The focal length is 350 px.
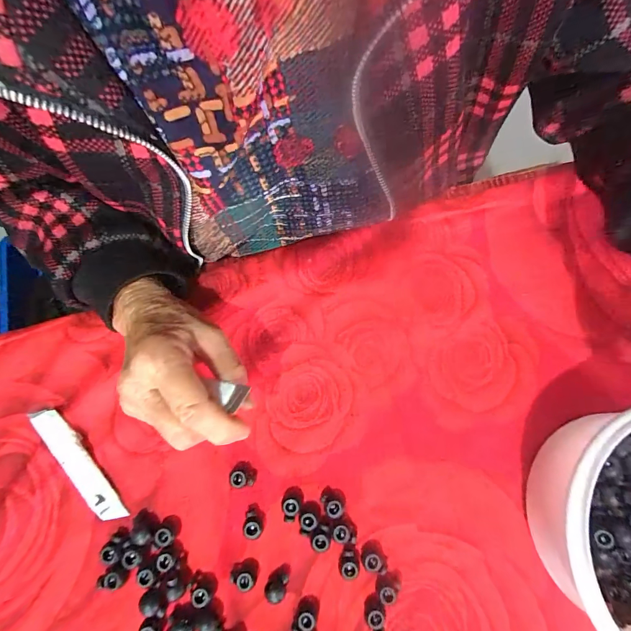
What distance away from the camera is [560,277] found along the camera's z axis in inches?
12.23

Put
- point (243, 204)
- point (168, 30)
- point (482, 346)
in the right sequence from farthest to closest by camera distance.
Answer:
point (482, 346)
point (243, 204)
point (168, 30)

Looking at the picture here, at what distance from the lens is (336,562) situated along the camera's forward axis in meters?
0.26

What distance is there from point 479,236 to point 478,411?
0.16 m

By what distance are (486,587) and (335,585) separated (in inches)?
4.43

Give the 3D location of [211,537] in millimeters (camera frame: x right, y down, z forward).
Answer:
(-79, 168, 264)

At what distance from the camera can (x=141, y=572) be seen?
24.8 centimetres

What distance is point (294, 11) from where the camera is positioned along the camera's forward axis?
0.470 feet

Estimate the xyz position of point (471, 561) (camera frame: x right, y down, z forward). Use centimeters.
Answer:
(11.7, 18.5, 26.3)

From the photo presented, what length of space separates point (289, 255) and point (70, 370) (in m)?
0.20

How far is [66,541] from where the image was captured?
261 millimetres

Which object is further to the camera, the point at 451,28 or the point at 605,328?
the point at 605,328

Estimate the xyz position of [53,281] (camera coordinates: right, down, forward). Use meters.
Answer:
(-0.190, -0.025, 0.252)

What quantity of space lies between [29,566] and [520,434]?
38.6 centimetres

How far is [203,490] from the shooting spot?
0.892 ft

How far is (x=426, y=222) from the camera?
32.2 centimetres

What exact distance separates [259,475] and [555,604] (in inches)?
9.31

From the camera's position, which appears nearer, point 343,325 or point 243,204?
point 243,204

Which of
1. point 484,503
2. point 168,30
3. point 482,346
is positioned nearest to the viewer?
point 168,30

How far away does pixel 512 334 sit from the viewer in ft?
0.99

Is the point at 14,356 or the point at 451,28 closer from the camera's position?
the point at 451,28

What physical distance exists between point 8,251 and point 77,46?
0.61m

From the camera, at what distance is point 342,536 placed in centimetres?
25.8
